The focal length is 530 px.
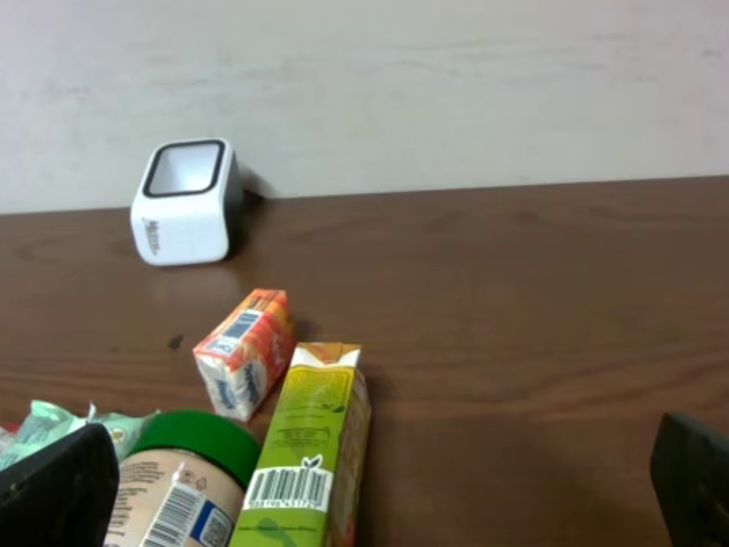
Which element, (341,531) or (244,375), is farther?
(244,375)

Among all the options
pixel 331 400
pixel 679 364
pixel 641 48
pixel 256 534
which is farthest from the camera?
pixel 641 48

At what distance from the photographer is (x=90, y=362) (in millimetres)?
396

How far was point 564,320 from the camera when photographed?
1.266ft

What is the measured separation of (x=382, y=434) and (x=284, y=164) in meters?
0.386

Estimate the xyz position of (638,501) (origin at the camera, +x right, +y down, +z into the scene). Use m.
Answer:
(0.135, 0.113, 0.258)

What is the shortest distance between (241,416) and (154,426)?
0.084 metres

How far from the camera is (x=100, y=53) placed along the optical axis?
0.563 m

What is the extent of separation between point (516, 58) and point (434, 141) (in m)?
0.117

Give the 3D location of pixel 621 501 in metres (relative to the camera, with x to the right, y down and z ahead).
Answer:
(0.127, 0.113, 0.258)

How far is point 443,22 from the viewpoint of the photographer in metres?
0.518

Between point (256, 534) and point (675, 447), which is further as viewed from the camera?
point (256, 534)

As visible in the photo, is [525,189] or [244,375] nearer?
[244,375]

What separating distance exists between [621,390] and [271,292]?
0.230m

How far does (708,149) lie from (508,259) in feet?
0.945

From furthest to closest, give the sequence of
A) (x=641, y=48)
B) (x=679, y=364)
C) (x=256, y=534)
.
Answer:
(x=641, y=48), (x=679, y=364), (x=256, y=534)

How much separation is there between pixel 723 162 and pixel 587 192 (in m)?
0.153

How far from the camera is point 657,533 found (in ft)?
0.797

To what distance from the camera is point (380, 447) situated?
302 mm

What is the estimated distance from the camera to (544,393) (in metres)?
0.325

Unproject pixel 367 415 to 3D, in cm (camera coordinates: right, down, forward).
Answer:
(0.2, 8.2, 30.7)

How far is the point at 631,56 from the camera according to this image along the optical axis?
1.704 feet

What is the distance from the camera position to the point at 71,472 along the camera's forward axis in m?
0.081
